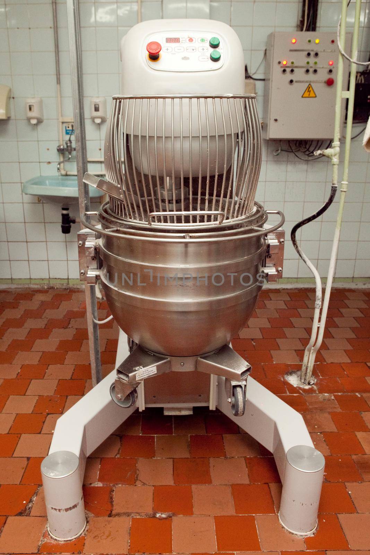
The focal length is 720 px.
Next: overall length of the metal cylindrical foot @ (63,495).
approx. 0.25 m

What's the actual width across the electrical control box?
approx. 0.38 m

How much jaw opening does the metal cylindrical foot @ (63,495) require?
approx. 0.10 m

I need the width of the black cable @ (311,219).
approx. 0.03 m

